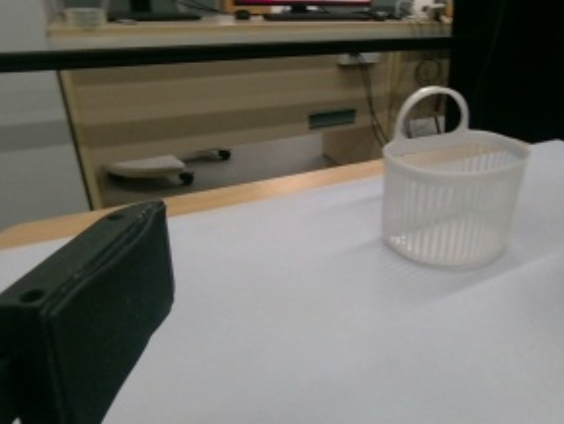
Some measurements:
will need to grip the basket at pixel (430, 235), how wide is it
(Unit: centimeters) Number only. 11.7
